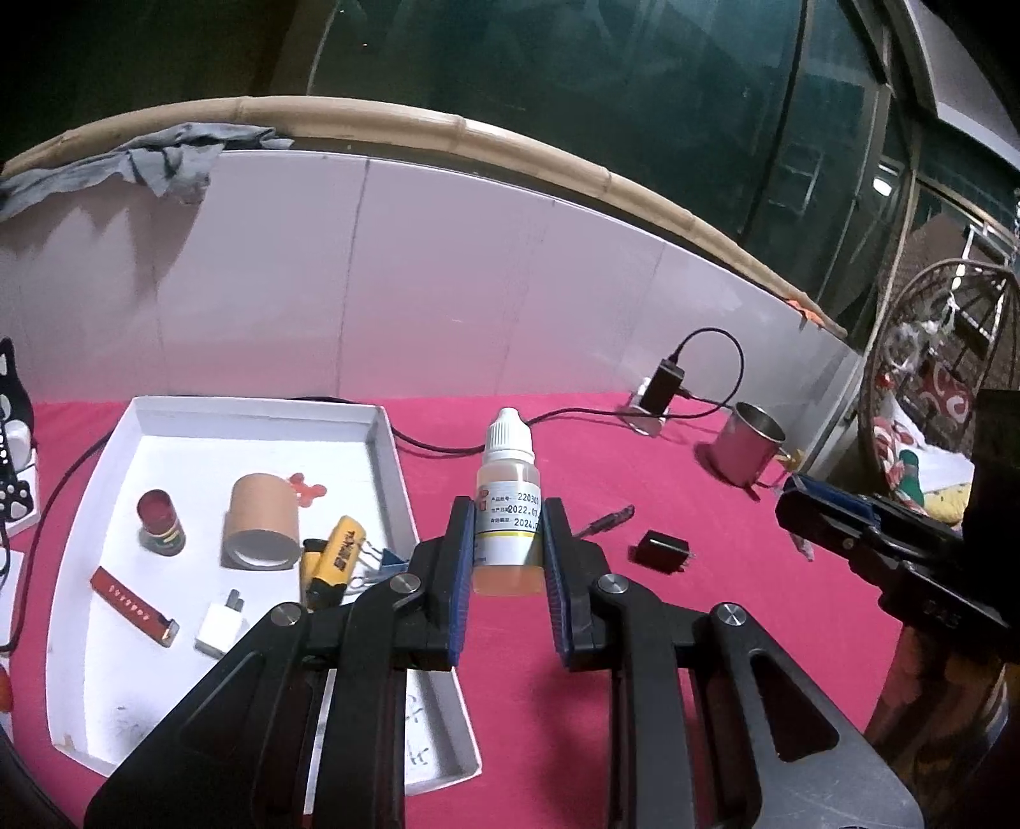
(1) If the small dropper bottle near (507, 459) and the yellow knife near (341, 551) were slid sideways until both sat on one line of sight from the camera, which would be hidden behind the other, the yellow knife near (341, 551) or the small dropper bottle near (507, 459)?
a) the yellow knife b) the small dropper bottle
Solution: a
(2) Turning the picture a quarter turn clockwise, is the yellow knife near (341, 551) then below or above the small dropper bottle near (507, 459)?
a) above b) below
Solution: a
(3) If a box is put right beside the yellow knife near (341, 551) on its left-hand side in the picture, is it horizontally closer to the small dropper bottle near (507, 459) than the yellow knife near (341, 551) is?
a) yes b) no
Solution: b
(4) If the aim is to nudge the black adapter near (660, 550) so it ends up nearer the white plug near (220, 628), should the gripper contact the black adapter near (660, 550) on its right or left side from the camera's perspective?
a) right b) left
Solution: a
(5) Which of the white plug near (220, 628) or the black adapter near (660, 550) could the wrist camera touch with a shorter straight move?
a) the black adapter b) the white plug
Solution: b
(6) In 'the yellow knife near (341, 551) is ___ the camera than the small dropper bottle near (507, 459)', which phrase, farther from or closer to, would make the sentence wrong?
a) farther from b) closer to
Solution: b
